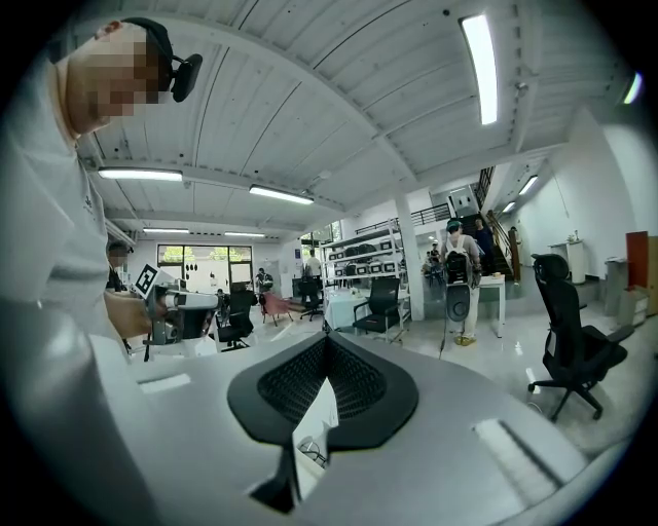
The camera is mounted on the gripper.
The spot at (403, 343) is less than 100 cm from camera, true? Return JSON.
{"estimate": false}
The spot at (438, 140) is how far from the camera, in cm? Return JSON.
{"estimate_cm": 172}
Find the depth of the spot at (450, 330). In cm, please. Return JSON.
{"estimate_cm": 193}
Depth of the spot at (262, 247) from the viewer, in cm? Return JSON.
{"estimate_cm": 558}
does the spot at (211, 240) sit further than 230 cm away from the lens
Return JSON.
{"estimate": true}
